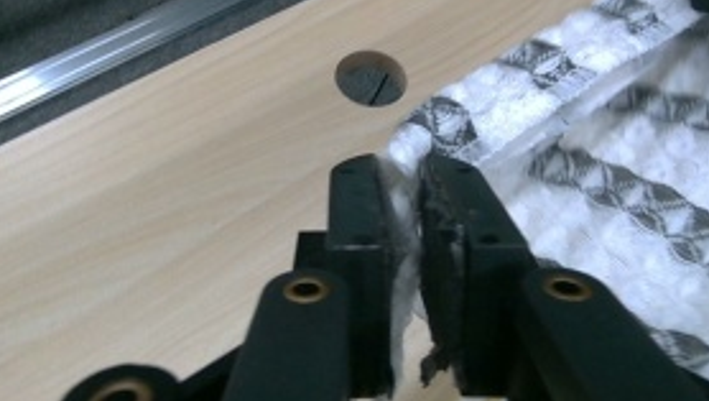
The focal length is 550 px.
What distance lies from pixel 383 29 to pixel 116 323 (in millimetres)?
258

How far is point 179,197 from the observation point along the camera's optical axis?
12.37 inches

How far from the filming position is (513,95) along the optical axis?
0.118m

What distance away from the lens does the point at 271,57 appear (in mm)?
370

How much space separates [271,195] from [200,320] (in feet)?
0.261

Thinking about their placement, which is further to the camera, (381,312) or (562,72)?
(562,72)

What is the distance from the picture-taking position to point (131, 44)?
44.19 inches

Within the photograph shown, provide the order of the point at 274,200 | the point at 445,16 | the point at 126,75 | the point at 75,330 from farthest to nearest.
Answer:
the point at 126,75 → the point at 445,16 → the point at 274,200 → the point at 75,330

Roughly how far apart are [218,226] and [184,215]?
2.0 cm

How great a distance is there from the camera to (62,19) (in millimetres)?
1148

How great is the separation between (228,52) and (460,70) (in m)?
0.161

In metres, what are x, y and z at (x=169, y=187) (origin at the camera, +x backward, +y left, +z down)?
(-0.316, 0.106, -0.008)

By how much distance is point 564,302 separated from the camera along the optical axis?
6.4cm

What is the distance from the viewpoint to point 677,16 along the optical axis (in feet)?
0.474

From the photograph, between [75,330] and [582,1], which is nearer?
[75,330]

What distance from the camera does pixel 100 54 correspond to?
1.098 meters

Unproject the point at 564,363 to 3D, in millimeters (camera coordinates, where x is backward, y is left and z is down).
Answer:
(-55, -21, 16)

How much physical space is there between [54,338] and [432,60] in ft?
0.928

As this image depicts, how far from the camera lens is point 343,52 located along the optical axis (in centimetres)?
37.8

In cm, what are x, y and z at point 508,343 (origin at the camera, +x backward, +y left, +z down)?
(-7.3, -2.0, 1.8)

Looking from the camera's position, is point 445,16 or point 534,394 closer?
point 534,394

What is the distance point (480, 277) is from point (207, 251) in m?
0.249

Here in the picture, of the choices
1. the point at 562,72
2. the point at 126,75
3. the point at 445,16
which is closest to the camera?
the point at 562,72
